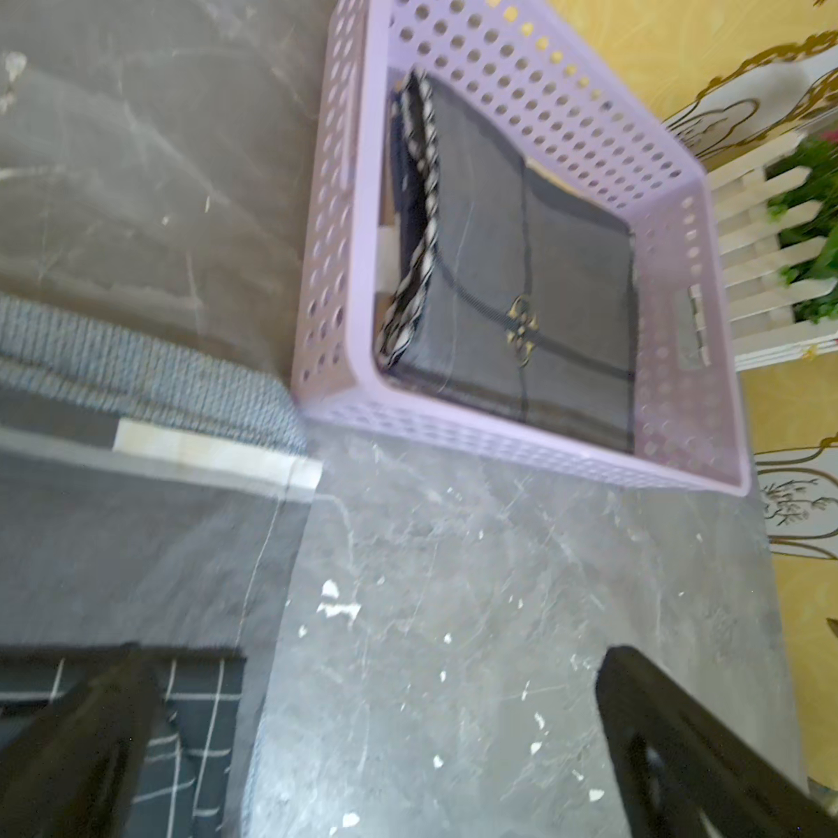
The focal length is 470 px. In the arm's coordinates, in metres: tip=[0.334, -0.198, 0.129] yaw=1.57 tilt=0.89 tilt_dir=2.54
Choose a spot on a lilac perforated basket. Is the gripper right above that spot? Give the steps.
Lilac perforated basket: at (503, 50)
Going straight down, the gripper lands at: (211, 601)
Gap right in the picture ≈ 0.153 m
Gap up in the picture ≈ 0.304 m
Picture right, in the arm's axes = (cos(yaw), sin(yaw)) = (cos(1.57), sin(1.57)) = (0.001, 1.000)
Picture up, in the arm's axes = (-sin(yaw), cos(yaw)) = (-1.000, 0.001)
Move = gap right × picture right + gap up × picture up = 0.153 × (0.001, 1.000) + 0.304 × (-1.000, 0.001) = (-0.304, 0.153) m
Target = tip + move = (0.334, -0.198) + (-0.304, 0.153) = (0.030, -0.045) m
Length of the move = √((-0.304)² + 0.153²) = 0.340 m
Lined up (within 0.02 m)? 0.340 ≥ 0.02, so no
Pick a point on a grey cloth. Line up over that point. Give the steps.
Grey cloth: at (522, 341)
Going straight down, the gripper lands at: (211, 601)
Gap right in the picture ≈ 0.167 m
Gap up in the picture ≈ 0.125 m
Picture right, in the arm's axes = (cos(yaw), sin(yaw)) = (cos(1.57), sin(1.57)) = (0.001, 1.000)
Picture up, in the arm's axes = (-sin(yaw), cos(yaw)) = (-1.000, 0.001)
Move = gap right × picture right + gap up × picture up = 0.167 × (0.001, 1.000) + 0.125 × (-1.000, 0.001) = (-0.125, 0.167) m
Target = tip + move = (0.334, -0.198) + (-0.125, 0.167) = (0.209, -0.031) m
Length of the move = √((-0.125)² + 0.167²) = 0.209 m
Lined up to begin with (within 0.02 m)? 0.209 ≥ 0.02, so no
